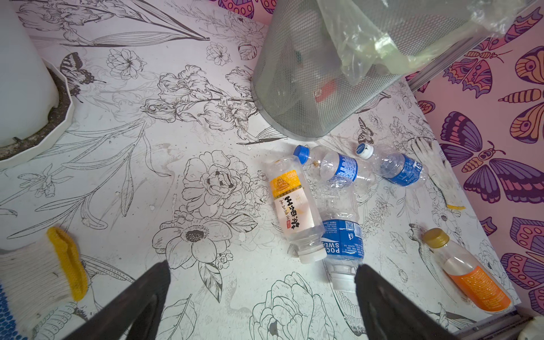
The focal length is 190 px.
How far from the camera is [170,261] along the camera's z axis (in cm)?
24.0

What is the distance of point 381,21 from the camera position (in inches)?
7.59

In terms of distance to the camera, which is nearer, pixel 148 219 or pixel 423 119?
pixel 148 219

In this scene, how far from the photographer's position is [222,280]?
254 millimetres

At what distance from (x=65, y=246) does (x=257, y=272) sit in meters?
0.222

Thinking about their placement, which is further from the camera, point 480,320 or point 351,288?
point 480,320

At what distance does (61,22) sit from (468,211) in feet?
3.336

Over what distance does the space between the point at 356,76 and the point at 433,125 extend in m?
0.717

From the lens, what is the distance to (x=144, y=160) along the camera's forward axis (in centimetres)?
27.6

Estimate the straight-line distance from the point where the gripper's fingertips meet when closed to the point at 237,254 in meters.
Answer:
0.195

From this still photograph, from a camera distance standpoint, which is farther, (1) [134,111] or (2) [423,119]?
(2) [423,119]

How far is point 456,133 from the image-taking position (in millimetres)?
649

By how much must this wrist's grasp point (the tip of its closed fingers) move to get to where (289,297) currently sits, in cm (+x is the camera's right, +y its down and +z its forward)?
(3.9, 12.8, 18.3)

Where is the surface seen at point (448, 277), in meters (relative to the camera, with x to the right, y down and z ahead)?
(0.409, 0.228, 0.419)

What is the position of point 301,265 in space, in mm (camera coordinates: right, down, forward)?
(61, 148, 305)

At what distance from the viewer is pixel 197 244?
0.260 m

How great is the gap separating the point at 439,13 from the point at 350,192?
9.65 inches

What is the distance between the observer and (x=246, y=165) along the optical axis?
0.337 metres

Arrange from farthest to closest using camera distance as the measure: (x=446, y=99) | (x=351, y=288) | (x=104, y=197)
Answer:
1. (x=446, y=99)
2. (x=351, y=288)
3. (x=104, y=197)

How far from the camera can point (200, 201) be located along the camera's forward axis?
283 mm

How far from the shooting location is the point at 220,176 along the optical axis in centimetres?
31.1

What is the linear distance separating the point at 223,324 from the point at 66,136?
0.304 meters

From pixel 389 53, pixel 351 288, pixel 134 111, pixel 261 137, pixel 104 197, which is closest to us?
pixel 389 53

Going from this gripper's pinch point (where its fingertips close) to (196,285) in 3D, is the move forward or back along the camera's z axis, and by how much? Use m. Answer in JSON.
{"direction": "forward", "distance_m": 0.146}

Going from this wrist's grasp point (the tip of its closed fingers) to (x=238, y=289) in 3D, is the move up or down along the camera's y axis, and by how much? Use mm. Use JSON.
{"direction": "down", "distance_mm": 105}

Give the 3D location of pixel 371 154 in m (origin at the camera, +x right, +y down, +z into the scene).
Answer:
(0.245, -0.025, 0.428)

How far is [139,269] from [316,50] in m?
0.339
